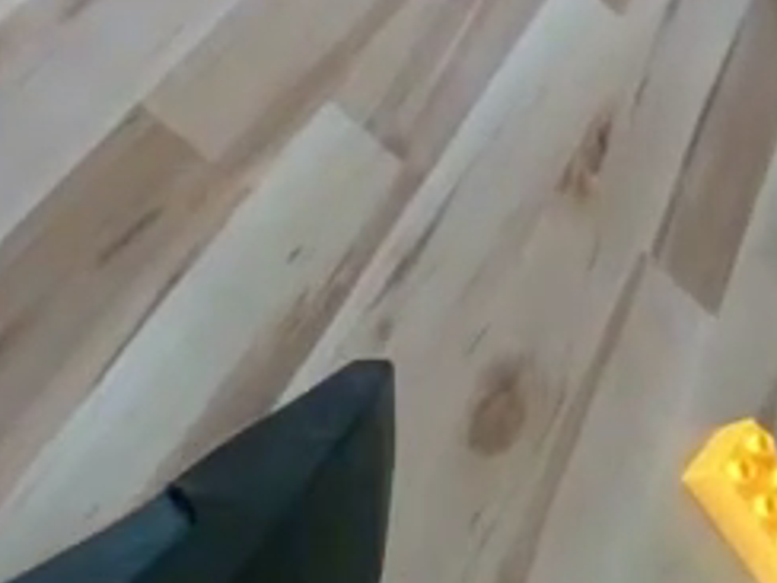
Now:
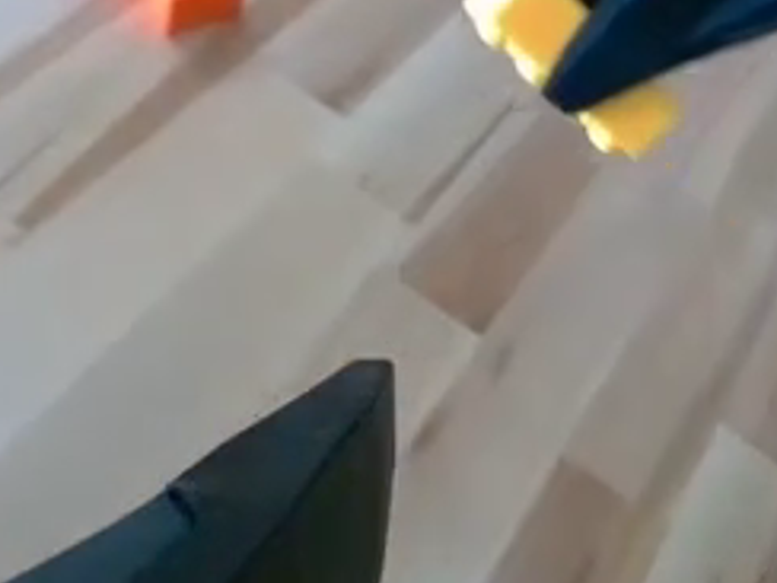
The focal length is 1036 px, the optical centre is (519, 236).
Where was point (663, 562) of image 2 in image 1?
[239, 225]
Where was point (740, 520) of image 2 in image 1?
[334, 196]
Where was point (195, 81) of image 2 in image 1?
out of view
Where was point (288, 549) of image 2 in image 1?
on the gripper
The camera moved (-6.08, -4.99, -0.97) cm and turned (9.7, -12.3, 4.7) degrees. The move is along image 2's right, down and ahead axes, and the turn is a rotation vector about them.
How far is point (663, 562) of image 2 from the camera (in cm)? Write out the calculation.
Same point in image 1: (239, 225)
Lens distortion: small
Corrected for the turn = (239, 225) rotated by (-9.7, 12.3, -4.7) degrees = (473, 413)
Disparity in x = 473 - 663 = -190 px
Pixels from centre = 473 - 519 = -46 px
Depth = (focal length * move right - pixels from centre * move ahead) / disparity = (1036 * (-6.08) - (-46) * (-0.97)) / (-190) = (-6298.88 - 44.62) / (-190) = -6343.5 / (-190) = 33.4 cm
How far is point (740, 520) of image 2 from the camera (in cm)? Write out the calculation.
Same point in image 1: (334, 196)
Lens distortion: small
Corrected for the turn = (334, 196) rotated by (-9.7, 12.3, -4.7) degrees = (563, 378)
Disparity in x = 563 - 740 = -177 px
Pixels from centre = 563 - 519 = 44 px
Depth = (focal length * move right - pixels from centre * move ahead) / disparity = (1036 * (-6.08) - 44 * (-0.97)) / (-177) = (-6298.88 - (-42.68)) / (-177) = -6256.2 / (-177) = 35.3 cm
